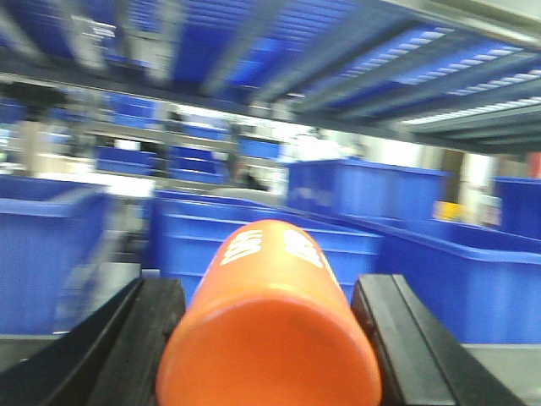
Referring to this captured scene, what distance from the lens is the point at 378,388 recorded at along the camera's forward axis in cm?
8.7

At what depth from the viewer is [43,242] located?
524 millimetres

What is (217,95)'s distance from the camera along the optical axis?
4.536 feet

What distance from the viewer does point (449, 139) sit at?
60.35 inches

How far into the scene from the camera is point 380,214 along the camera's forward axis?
3.938ft

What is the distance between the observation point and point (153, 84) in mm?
1360

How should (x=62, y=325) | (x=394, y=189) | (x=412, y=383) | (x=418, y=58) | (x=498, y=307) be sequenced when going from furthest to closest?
(x=394, y=189)
(x=418, y=58)
(x=498, y=307)
(x=62, y=325)
(x=412, y=383)

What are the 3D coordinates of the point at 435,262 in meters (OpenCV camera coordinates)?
(0.321, 0.141, 0.766)

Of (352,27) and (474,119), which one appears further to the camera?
(474,119)

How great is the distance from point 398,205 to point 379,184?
0.088 meters

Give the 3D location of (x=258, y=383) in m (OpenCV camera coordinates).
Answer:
(-0.001, 0.042, 0.089)

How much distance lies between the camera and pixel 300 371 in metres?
0.090

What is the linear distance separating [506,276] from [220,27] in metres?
0.710

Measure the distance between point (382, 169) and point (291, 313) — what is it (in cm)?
114.8

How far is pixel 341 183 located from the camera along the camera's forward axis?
1170mm

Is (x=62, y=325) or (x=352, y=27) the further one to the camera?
(x=352, y=27)

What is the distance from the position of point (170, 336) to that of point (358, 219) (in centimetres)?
96.5
